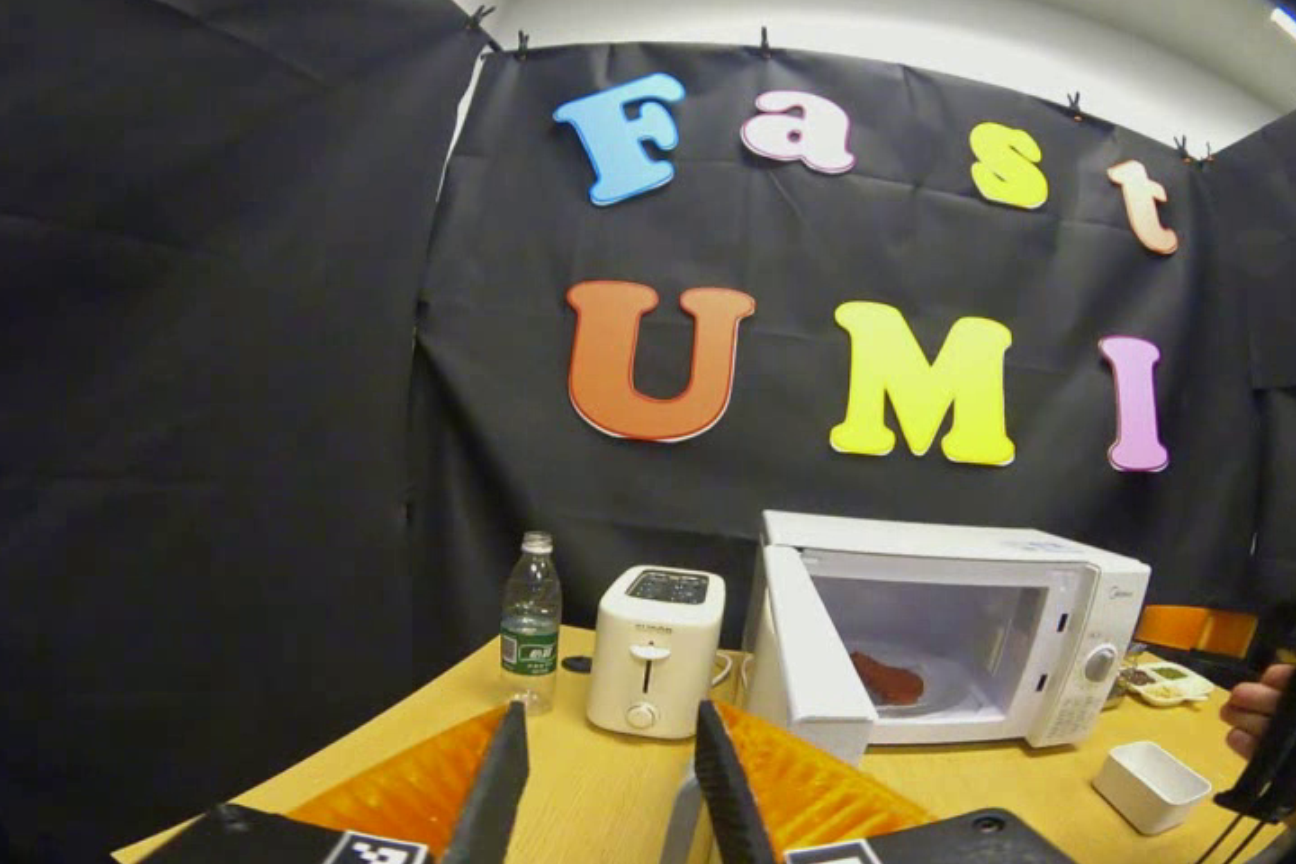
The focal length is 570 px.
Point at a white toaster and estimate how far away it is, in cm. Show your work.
Position in the image: (654, 677)
Opposite edges: (595, 644), (717, 659)
Size in pixels = sqrt((717 - 595)^2 + (659 - 644)^2) = 123 px
True size ≈ 11.6 cm
Depth = focal length * true size / size in pixels = 570 * 11.6 / 123 = 53.8 cm
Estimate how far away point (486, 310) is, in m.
0.92
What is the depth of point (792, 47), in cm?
93.9
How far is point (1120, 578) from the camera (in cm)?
38.5
